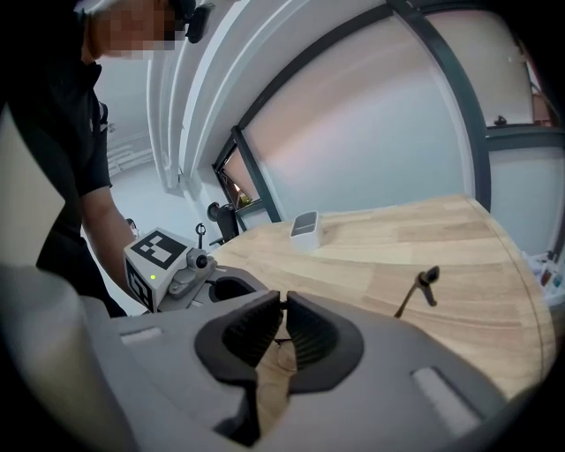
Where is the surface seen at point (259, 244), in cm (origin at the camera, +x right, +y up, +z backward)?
(-13.1, -10.2, -68.1)

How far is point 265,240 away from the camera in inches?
28.11

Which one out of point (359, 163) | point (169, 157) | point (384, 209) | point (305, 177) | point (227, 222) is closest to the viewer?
point (384, 209)

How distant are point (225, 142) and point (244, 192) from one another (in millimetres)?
783

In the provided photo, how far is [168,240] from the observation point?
139 millimetres

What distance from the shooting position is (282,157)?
116.0 cm

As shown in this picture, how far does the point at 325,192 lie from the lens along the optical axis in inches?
41.75

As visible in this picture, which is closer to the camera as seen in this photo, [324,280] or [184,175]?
[324,280]

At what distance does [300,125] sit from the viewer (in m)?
0.892

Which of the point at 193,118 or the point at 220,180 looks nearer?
the point at 193,118

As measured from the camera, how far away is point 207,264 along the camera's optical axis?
6.32 inches

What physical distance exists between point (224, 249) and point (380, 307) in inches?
36.98

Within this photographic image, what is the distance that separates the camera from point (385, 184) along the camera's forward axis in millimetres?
735

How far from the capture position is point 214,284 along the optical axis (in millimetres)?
151

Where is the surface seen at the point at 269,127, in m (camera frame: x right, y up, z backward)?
(-0.134, 0.908, -1.062)

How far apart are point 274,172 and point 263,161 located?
7.30 inches

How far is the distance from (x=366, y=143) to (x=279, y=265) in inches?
34.97

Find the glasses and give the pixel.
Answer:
(426, 279)
